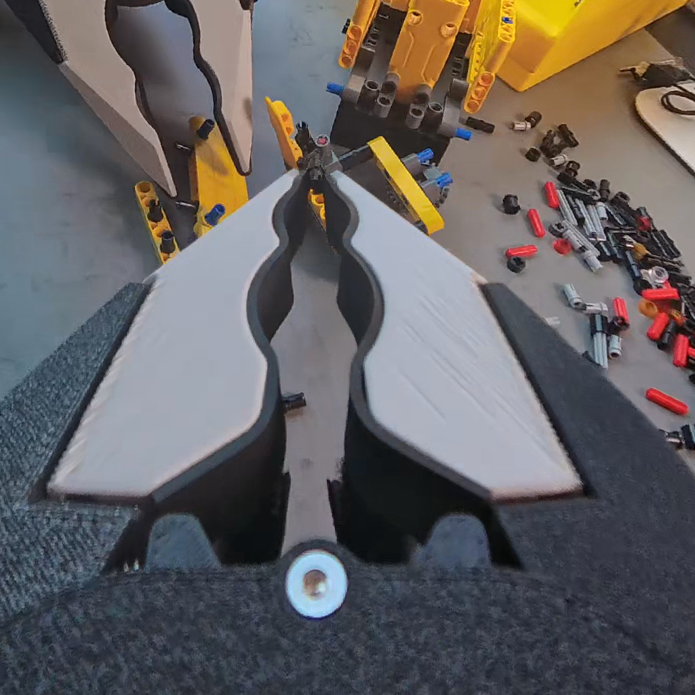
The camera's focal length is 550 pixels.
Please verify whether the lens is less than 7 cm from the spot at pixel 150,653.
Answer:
Yes
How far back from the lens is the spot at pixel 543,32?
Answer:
27 cm
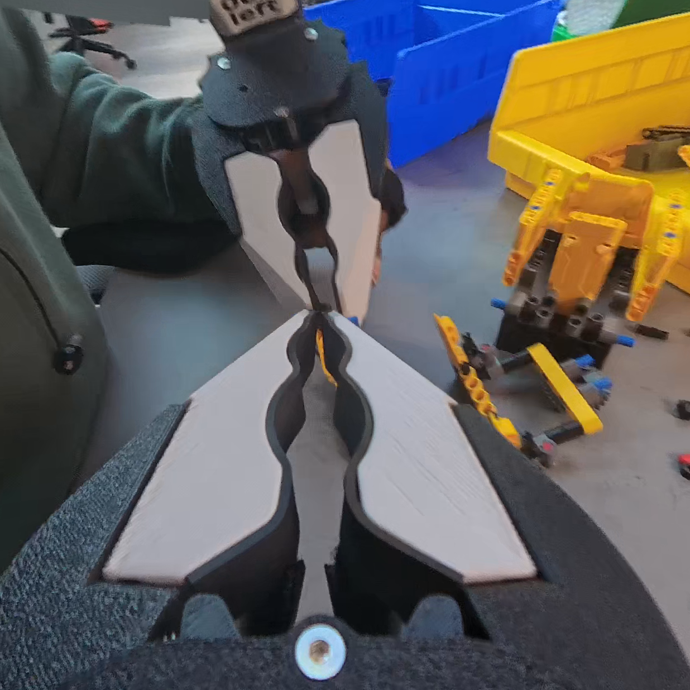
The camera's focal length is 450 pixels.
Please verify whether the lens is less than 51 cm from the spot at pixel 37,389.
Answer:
Yes
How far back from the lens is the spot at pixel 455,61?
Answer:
43 cm
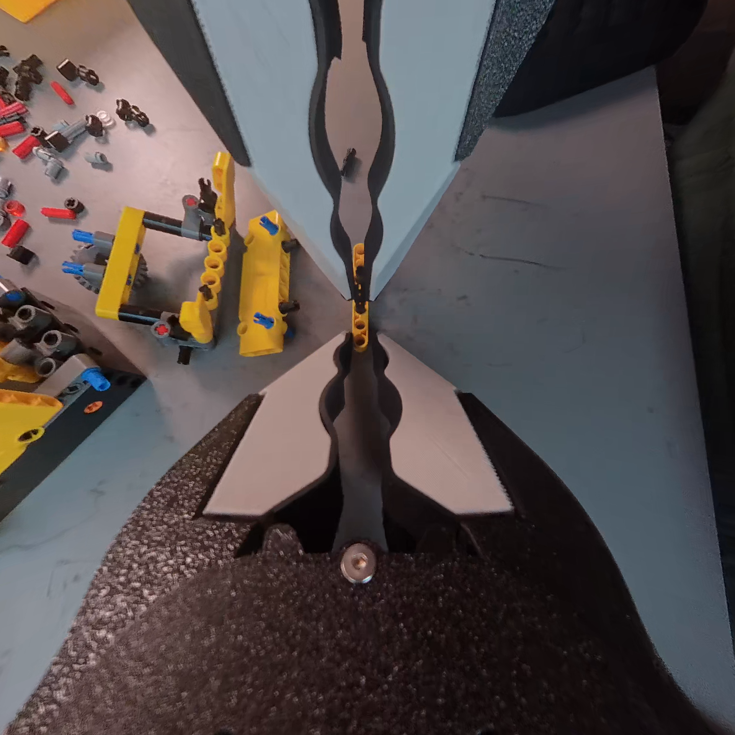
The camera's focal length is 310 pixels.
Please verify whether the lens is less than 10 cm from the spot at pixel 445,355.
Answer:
No
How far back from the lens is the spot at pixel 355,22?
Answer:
20 cm
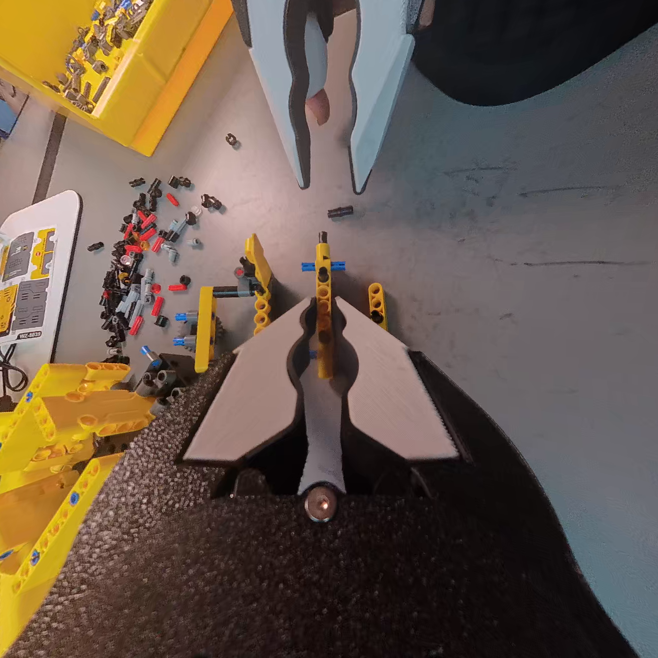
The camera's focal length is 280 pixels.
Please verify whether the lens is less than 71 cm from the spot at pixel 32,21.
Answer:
Yes
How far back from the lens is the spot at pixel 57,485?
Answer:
16 cm
